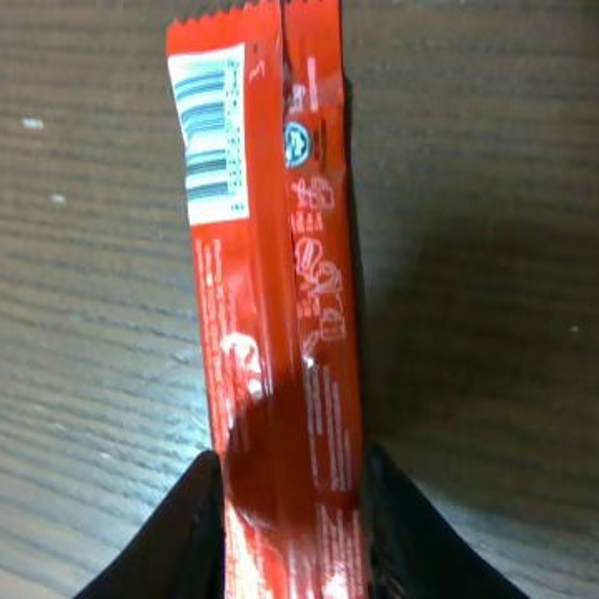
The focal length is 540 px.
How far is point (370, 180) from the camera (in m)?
0.100
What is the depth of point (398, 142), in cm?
9.8
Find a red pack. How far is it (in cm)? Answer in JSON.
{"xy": [255, 55], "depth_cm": 9.7}
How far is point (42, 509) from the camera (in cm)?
12.7
